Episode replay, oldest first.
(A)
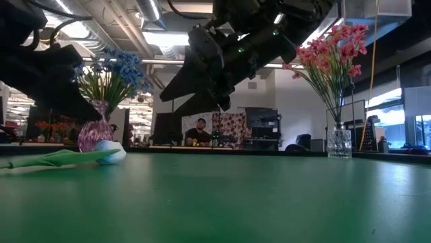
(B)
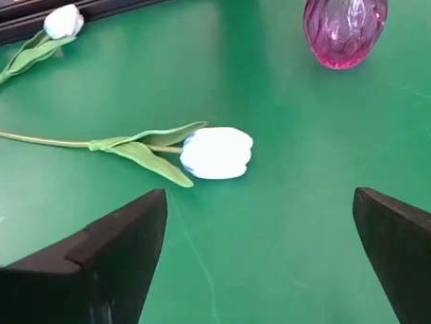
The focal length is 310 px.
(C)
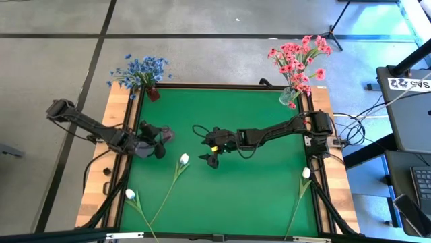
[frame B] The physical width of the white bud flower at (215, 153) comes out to 1.9 in.
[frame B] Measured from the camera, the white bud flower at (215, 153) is 8.3 in away.
